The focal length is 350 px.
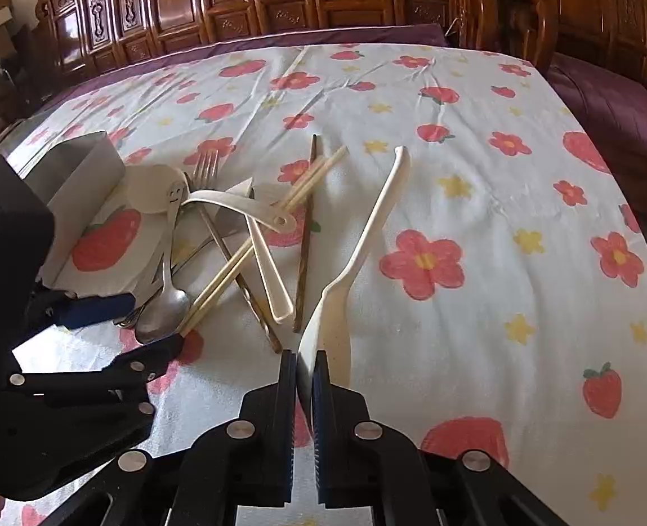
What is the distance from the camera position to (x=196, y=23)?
3.485 ft

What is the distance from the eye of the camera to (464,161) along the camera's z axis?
0.281 metres

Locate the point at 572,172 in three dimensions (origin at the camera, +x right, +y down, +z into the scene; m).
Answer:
(0.244, -0.091, 0.266)

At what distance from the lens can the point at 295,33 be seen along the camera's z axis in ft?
3.220

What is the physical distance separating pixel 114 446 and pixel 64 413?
0.024 metres

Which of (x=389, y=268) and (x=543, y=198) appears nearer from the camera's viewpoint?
(x=389, y=268)

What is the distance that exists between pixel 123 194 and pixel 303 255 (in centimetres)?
22.3

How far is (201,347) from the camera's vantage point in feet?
0.650

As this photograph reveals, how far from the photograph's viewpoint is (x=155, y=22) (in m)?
1.070

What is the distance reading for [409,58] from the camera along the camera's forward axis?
0.457m

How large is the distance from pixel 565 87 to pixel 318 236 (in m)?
0.731

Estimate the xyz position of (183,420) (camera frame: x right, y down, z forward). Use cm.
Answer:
(-7.8, 8.9, 16.9)

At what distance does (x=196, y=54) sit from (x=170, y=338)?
3.870 feet

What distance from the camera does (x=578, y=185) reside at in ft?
0.834

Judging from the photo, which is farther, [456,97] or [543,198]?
[456,97]

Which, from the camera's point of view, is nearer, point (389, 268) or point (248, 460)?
point (248, 460)

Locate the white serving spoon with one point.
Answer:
[362, 246]

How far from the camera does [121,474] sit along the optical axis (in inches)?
2.23
